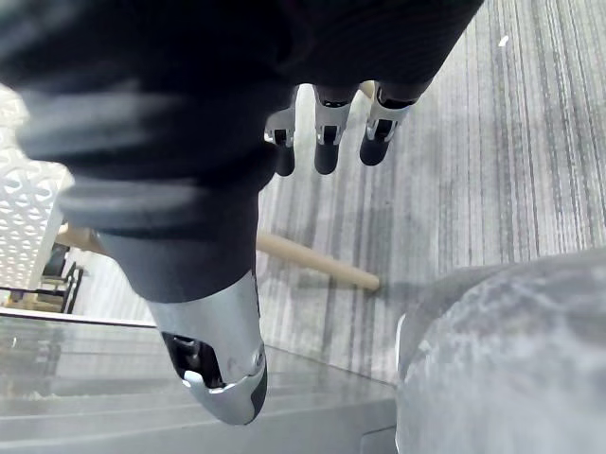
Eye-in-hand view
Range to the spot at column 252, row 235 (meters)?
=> It's roughly 0.062 meters from the lens.
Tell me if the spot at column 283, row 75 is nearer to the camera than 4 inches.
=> Yes.
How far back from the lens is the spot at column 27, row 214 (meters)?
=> Roughly 0.212 meters from the viewpoint.
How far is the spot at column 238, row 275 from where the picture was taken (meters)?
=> Estimated at 0.061 meters.
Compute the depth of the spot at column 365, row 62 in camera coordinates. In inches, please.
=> 2.6 inches from the camera.
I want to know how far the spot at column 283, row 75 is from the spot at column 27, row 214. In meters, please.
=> Looks like 0.253 meters.
